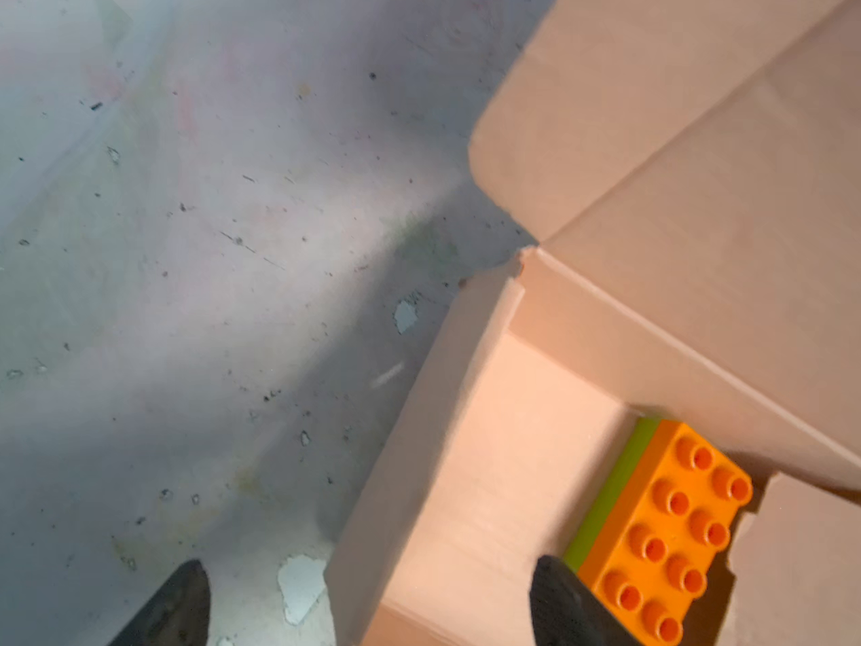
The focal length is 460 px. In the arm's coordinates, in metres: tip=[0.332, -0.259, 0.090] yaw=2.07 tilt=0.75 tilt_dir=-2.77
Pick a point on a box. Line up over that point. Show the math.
Box: pixel (753, 136)
Where the gripper would land: (336, 523)
Error right in the image ≈ 0.058 m
Error up in the image ≈ 0.070 m
Image right, in the arm's axes = (cos(yaw), sin(yaw)) = (cos(2.07), sin(2.07)) = (-0.479, 0.878)
Image up, in the arm's axes = (-sin(yaw), cos(yaw)) = (-0.878, -0.479)
Move = error right * image right + error up * image up = 0.058 * (-0.479, 0.878) + 0.070 * (-0.878, -0.479) = (-0.089, 0.017) m
New position = tip + move = (0.332, -0.259) + (-0.089, 0.017) = (0.243, -0.242) m
Distance to move = sqrt((-0.089)^2 + 0.017^2) = 0.091 m
Lined up already (within 0.02 m)? 0.091 >= 0.02, so no
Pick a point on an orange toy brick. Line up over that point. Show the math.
Orange toy brick: pixel (671, 507)
Where the gripper would land: (336, 523)
Error right in the image ≈ 0.107 m
Error up in the image ≈ 0.006 m
Image right, in the arm's axes = (cos(yaw), sin(yaw)) = (cos(2.07), sin(2.07)) = (-0.479, 0.878)
Image up, in the arm's axes = (-sin(yaw), cos(yaw)) = (-0.878, -0.479)
Move = error right * image right + error up * image up = 0.107 * (-0.479, 0.878) + 0.006 * (-0.878, -0.479) = (-0.057, 0.091) m
New position = tip + move = (0.332, -0.259) + (-0.057, 0.091) = (0.275, -0.168) m
Distance to move = sqrt((-0.057)^2 + 0.091^2) = 0.107 m
Lined up already (within 0.02 m)? 0.107 >= 0.02, so no
